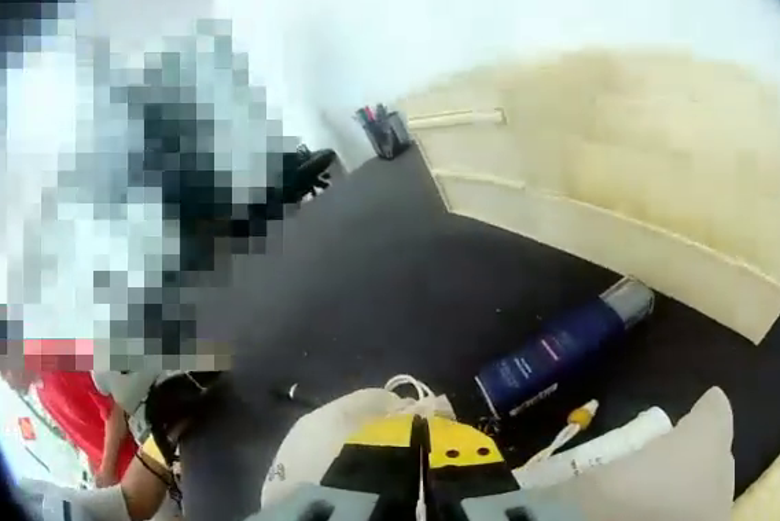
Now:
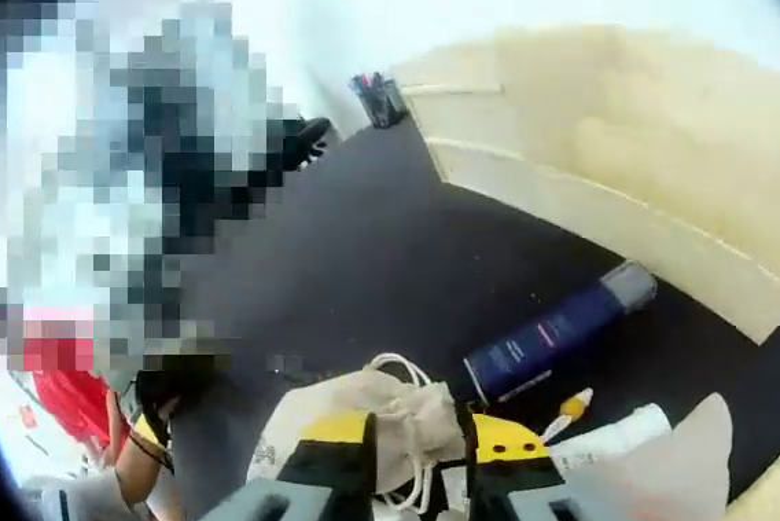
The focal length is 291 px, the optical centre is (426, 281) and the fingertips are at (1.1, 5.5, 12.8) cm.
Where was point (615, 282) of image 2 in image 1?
[615, 298]
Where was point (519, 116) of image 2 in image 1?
[520, 145]
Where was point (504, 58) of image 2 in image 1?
[506, 90]
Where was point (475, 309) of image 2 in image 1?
[482, 331]
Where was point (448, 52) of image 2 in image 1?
[451, 85]
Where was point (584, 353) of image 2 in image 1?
[588, 366]
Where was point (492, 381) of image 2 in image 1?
[502, 396]
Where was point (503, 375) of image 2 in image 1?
[512, 391]
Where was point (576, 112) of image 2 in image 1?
[573, 137]
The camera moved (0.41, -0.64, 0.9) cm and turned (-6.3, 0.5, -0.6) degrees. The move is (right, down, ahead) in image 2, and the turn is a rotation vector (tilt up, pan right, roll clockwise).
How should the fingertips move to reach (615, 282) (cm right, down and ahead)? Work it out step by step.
Same point in image 1: (615, 298)
Lens distortion: too large to triangulate
Depth by eye ≈ 14.1 cm
Right of the camera ≈ 10.9 cm
Down from the camera ≈ 0.1 cm
Offset = (right, down, depth) − fingertips = (10.9, 0.1, 14.1) − (1.1, 5.5, 12.8) = (9.8, -5.4, 1.3) cm
If I closed now, would that point be between the fingertips? no
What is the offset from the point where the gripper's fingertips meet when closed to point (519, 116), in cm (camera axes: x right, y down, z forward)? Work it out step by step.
Same point in image 1: (520, 145)
Lens distortion: too large to triangulate
Depth by eye ≈ 17.0 cm
Right of the camera ≈ 6.5 cm
Down from the camera ≈ -11.4 cm
Offset = (right, down, depth) − fingertips = (6.5, -11.4, 17.0) − (1.1, 5.5, 12.8) = (5.4, -16.9, 4.2) cm
If I closed now, would that point be between the fingertips? no
